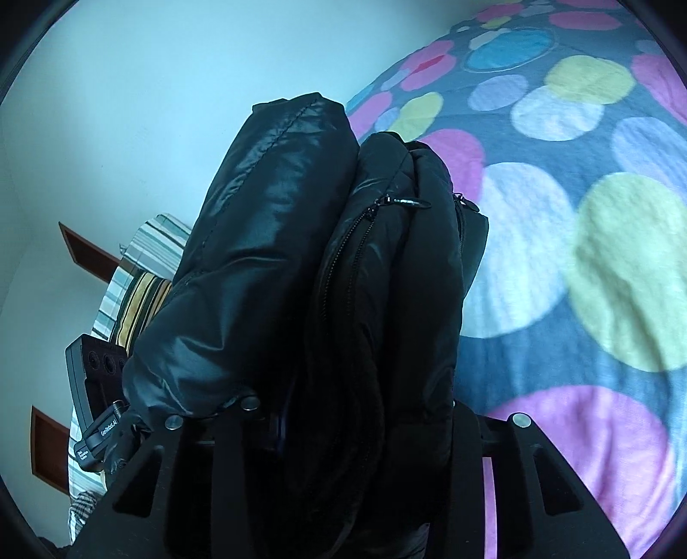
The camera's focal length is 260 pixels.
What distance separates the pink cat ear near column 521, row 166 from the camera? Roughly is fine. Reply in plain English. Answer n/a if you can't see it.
n/a
Depth to the surface at column 291, row 265, please. Roughly is fine. Reply in plain English.
It's about 9 centimetres away.
